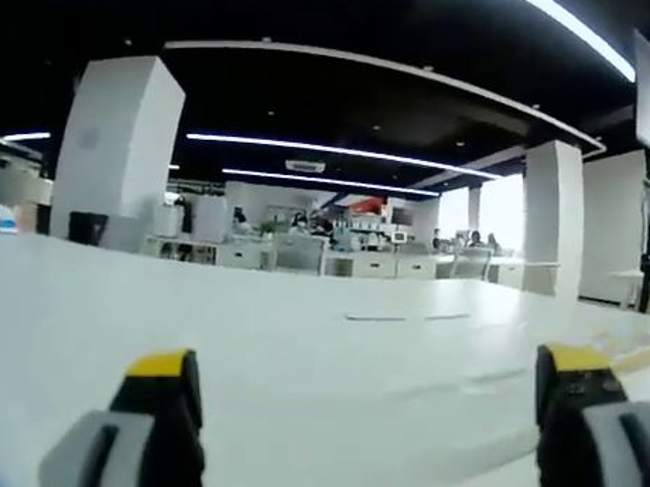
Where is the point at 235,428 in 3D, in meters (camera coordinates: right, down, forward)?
(-0.081, 0.159, 0.211)

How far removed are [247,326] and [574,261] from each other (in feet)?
16.067

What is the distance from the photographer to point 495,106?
10.106 ft

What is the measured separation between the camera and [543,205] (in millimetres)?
3699

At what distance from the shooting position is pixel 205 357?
0.342m

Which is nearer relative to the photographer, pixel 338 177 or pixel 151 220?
pixel 151 220

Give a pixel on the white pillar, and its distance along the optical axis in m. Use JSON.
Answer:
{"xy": [116, 153], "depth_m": 2.274}

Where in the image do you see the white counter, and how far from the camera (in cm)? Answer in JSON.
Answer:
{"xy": [303, 357], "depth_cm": 38.7}

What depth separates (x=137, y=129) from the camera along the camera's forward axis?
2.368 meters

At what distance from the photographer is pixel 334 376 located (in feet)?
1.112

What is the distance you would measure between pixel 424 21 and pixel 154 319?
284.9 centimetres

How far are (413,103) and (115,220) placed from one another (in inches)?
139.23

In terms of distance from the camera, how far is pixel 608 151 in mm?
3173

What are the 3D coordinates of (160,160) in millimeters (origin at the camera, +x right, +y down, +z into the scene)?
(-1941, -900, 2977)

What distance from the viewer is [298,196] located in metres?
5.453

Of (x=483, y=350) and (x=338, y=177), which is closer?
(x=483, y=350)

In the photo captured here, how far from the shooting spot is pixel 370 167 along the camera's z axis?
5357 millimetres

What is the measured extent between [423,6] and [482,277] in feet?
8.674

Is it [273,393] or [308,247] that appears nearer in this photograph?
[273,393]
